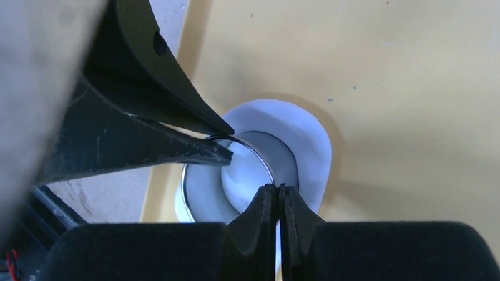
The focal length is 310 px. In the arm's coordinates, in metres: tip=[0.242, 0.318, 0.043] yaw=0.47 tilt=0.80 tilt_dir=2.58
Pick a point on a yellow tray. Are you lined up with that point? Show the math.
Yellow tray: pixel (410, 34)
Spot straight below the gripper: (296, 158)
Gap right in the image ≈ 0.052 m
Gap up in the image ≈ 0.062 m
Image right, in the arm's axes = (cos(yaw), sin(yaw)) = (cos(0.47), sin(0.47)) = (0.892, 0.453)
Image up, in the arm's axes = (-sin(yaw), cos(yaw)) = (-0.453, 0.892)
Move = gap right × image right + gap up × image up = 0.052 × (0.892, 0.453) + 0.062 × (-0.453, 0.892) = (0.018, 0.079) m
Goal = tip + move = (0.242, 0.318) + (0.018, 0.079) = (0.260, 0.397) m
Length of the move = √(0.018² + 0.079²) = 0.081 m
Lined up (within 0.02 m)? 0.081 ≥ 0.02, so no
